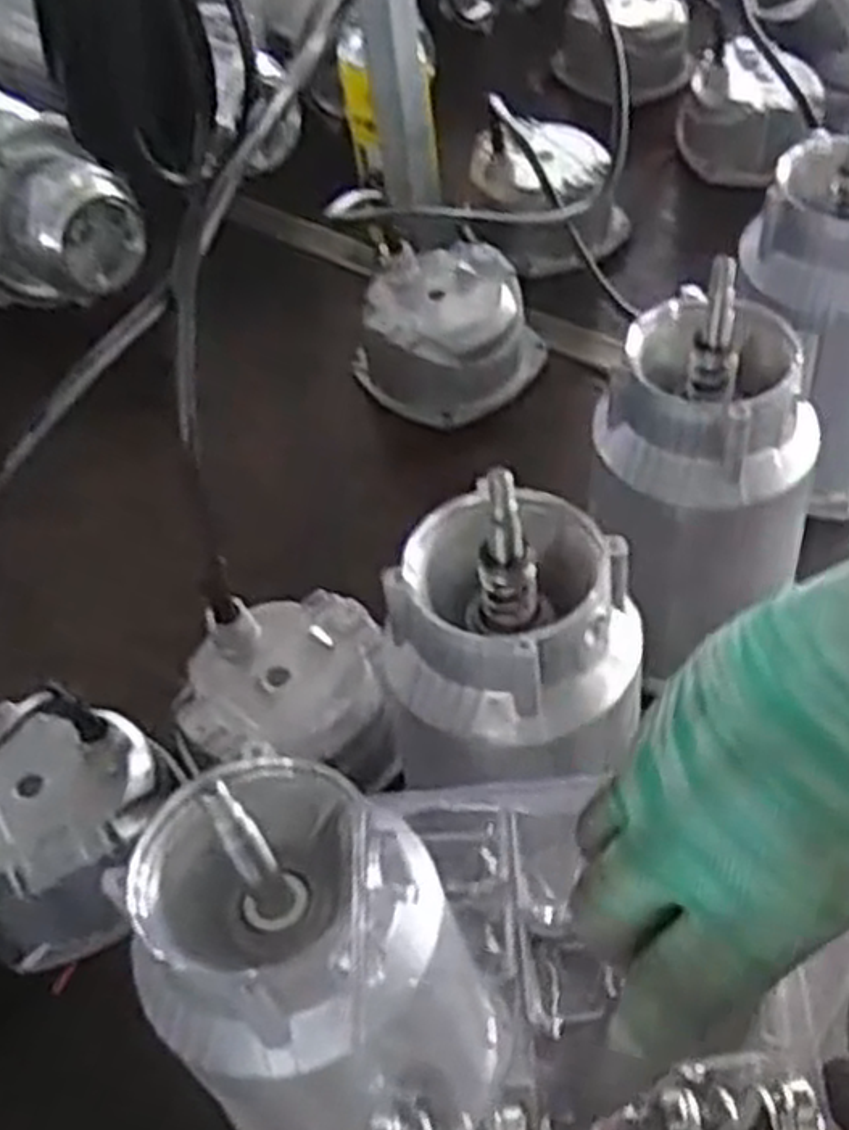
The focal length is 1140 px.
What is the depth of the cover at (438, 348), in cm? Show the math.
Edges: (354, 354), (547, 352)
Physical span ≈ 14.6 cm
Span in pixels = √((547 − 354)² + (354 − 352)²) = 193 px
Distance = focal length × physical span / span in pixels = 1140 × 14.6 / 193 = 86.2 cm
